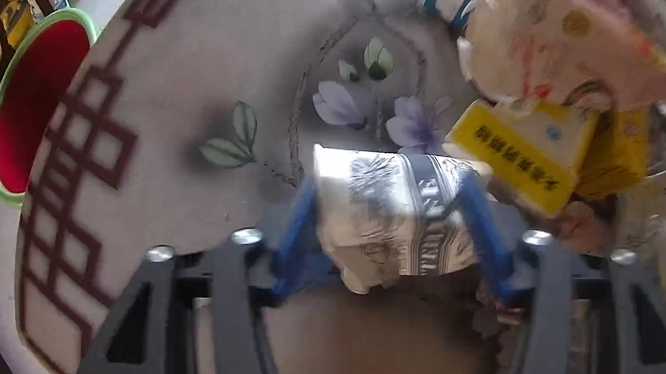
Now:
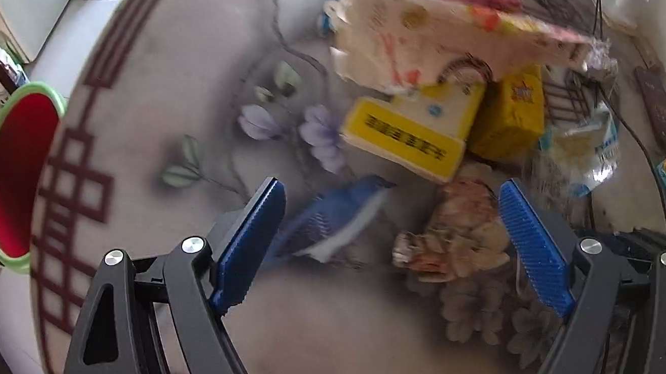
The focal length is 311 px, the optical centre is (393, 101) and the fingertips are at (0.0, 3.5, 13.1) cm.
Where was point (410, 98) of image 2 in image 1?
[517, 111]
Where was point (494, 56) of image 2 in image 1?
[626, 85]
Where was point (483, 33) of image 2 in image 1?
[631, 58]
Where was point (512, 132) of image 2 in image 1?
[617, 172]
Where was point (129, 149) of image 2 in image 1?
[164, 106]
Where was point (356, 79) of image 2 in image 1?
[479, 81]
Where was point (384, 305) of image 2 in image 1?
[442, 344]
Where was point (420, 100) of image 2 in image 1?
[536, 117]
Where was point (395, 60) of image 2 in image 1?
[529, 68]
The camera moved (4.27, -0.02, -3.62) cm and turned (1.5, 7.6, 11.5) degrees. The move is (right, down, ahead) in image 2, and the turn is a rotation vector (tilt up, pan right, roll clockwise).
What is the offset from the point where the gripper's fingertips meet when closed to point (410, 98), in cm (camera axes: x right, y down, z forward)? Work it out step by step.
In image 1: (517, 111)
Lens distortion: too large to triangulate
Depth ~ 20.4 cm
Right of the camera = (x - centre x) * depth / focal length = (410 - 393) * 20.4 / 311 = 1.1 cm
Down from the camera = (y - centre y) * depth / focal length = (98 - 101) * 20.4 / 311 = -0.2 cm
From the fingertips = (right, down, depth) - fingertips = (1.1, -0.2, 20.4) - (0.0, 3.5, 13.1) = (1.1, -3.7, 7.3) cm
Would the fingertips close on that exact spot? no
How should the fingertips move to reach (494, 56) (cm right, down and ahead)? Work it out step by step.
In image 1: (626, 85)
Lens distortion: too large to triangulate
Depth ~ 19.5 cm
Right of the camera ~ 6.6 cm
Down from the camera ~ -2.9 cm
From the fingertips = (right, down, depth) - fingertips = (6.6, -2.9, 19.5) - (0.0, 3.5, 13.1) = (6.6, -6.4, 6.4) cm
Would the fingertips close on that exact spot? no
